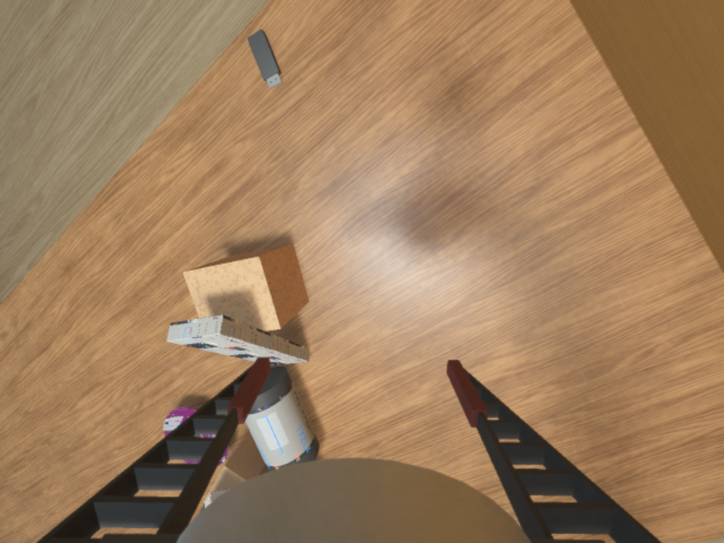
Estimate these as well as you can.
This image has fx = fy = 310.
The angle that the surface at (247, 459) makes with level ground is 90°.
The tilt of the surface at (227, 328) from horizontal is 89°.
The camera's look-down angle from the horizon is 71°.
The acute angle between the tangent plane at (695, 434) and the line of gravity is 90°.
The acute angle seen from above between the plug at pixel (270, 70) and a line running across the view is 68°.
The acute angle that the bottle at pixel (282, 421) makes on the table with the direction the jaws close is 69°.
